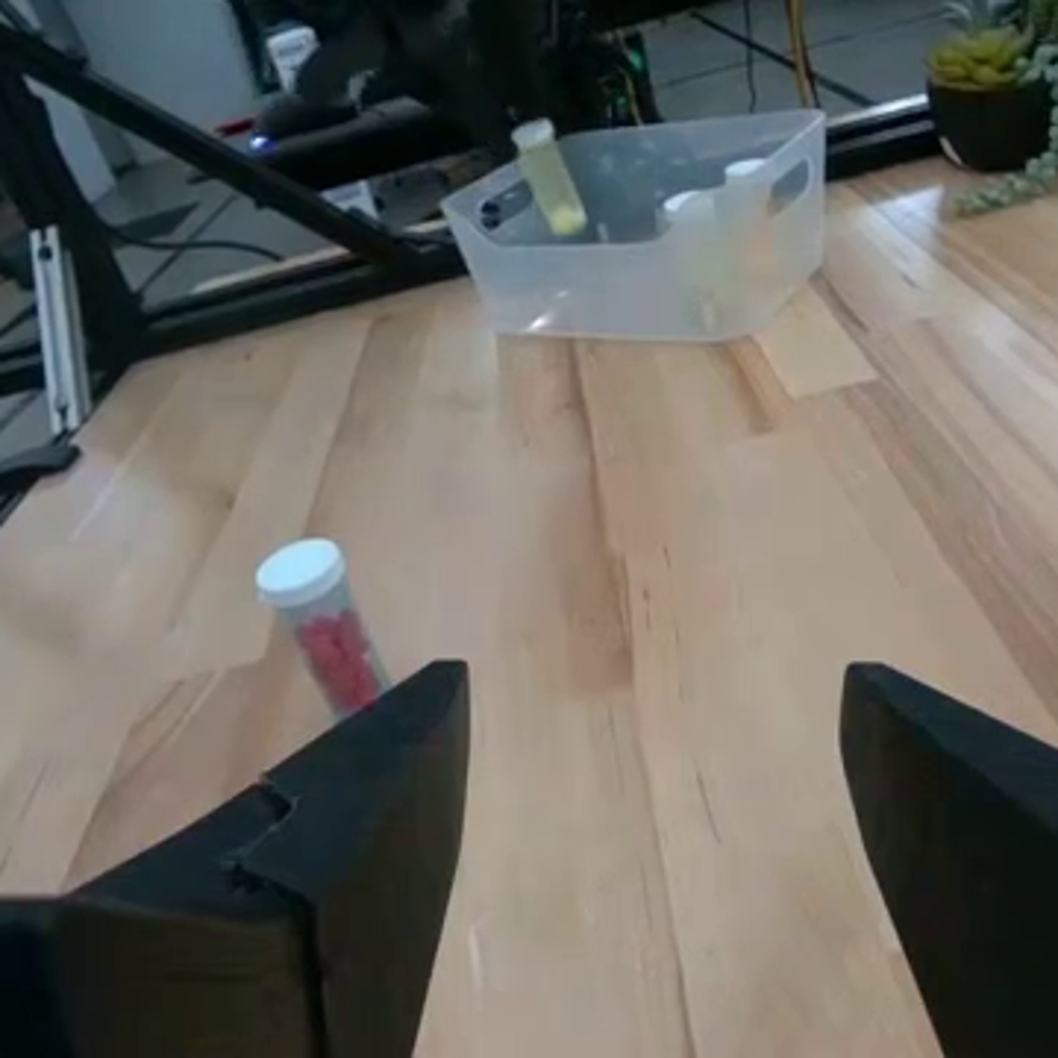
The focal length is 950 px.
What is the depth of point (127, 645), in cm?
39.4
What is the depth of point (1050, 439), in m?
0.359
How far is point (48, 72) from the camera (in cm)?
61.3
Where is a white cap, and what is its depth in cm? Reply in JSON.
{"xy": [301, 574], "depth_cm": 28.8}
